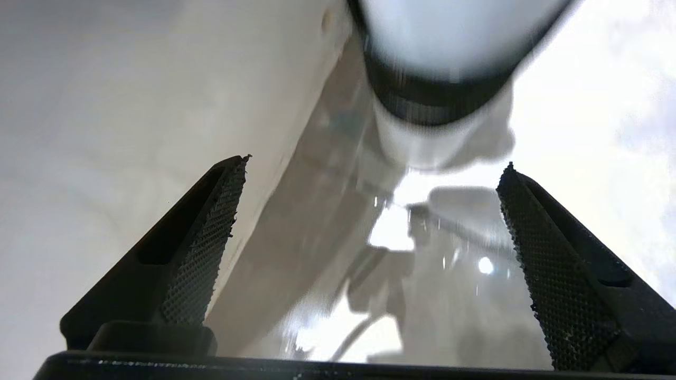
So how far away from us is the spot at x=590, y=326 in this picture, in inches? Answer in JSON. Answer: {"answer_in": 2.8}
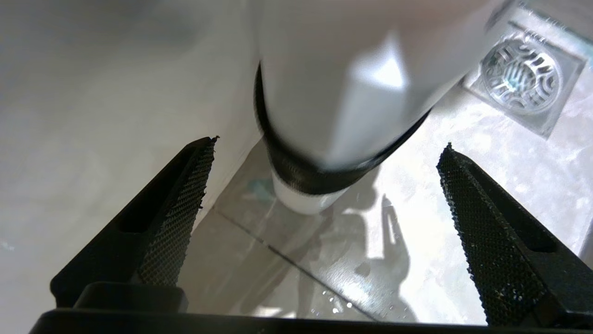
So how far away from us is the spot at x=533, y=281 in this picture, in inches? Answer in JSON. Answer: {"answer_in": 2.7}
